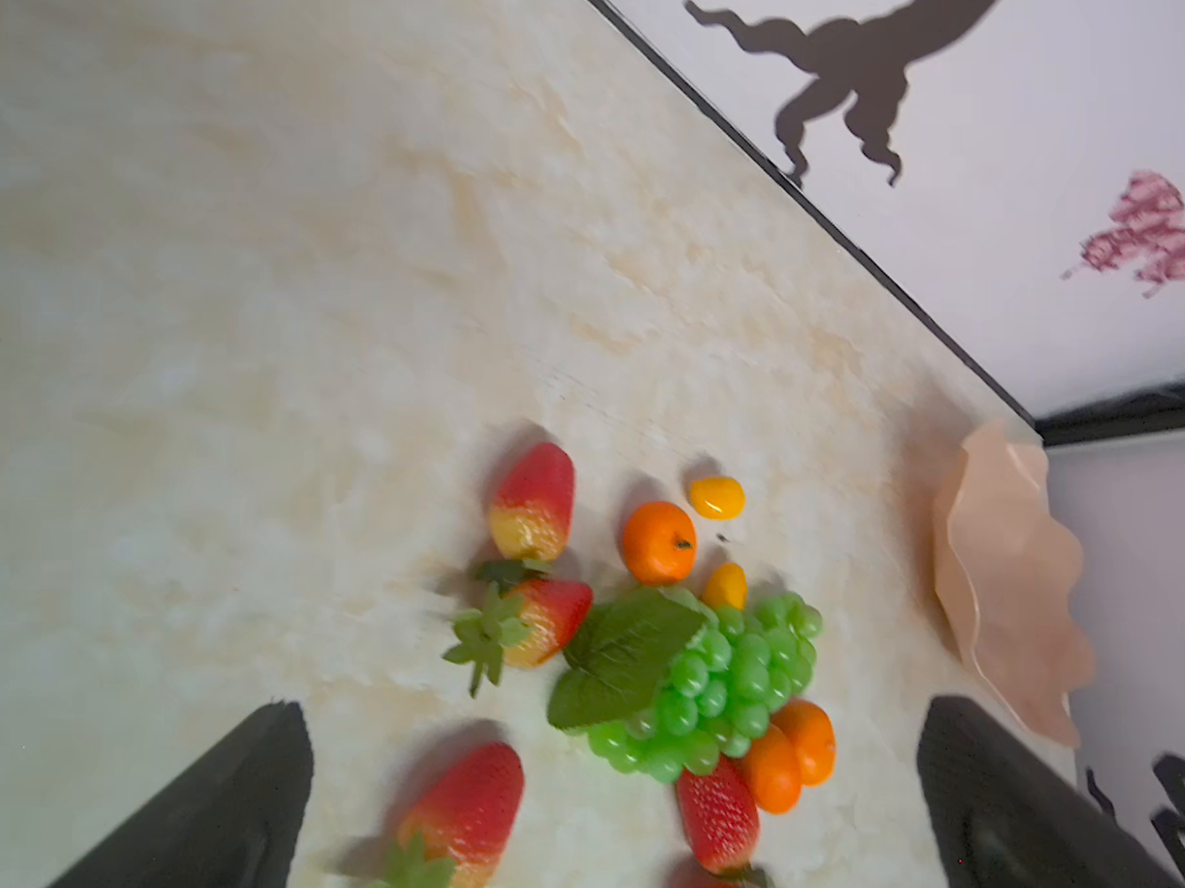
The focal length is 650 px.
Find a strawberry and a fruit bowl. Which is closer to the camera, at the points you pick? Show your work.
Strawberry: at (454, 831), depth ≈ 23.9 cm
Fruit bowl: at (1010, 560), depth ≈ 66.0 cm
Comparison: 23.9 < 66.0
Answer: strawberry
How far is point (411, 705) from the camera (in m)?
0.267
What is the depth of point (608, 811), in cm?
31.7
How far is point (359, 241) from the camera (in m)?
0.296
